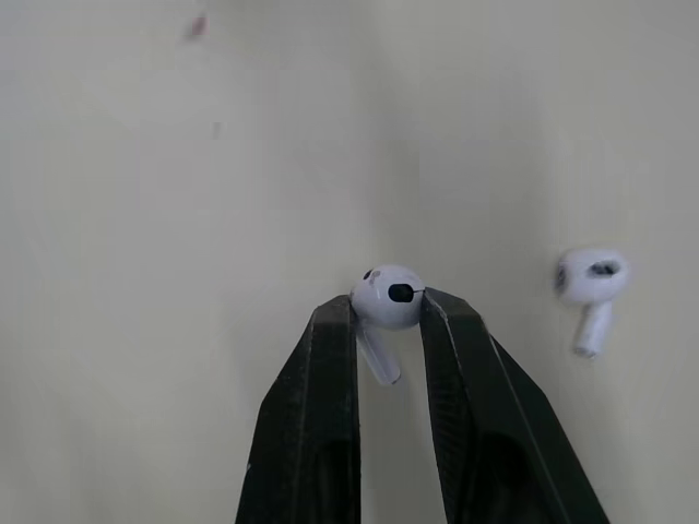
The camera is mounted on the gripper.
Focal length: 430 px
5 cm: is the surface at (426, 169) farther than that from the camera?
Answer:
yes
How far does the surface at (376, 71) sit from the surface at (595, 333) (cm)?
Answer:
I'd say 9.8 cm.
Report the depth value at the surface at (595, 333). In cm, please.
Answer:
Somewhere near 12.3 cm.
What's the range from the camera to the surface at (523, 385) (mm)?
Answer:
Somewhere near 67 mm.
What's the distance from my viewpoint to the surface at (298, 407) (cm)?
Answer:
I'd say 6.7 cm.
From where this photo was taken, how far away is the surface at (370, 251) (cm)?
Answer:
Somewhere near 12.0 cm.
